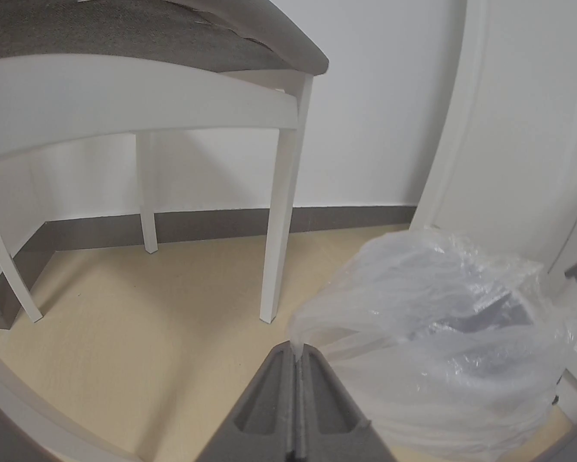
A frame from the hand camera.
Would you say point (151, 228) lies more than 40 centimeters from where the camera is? Yes
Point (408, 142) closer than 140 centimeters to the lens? Yes
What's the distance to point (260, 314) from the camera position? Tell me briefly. Approximately 42.0 centimeters.
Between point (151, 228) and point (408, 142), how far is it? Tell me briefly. roughly 89.3 centimeters
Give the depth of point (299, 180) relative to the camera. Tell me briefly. 67.3 centimeters, roughly.
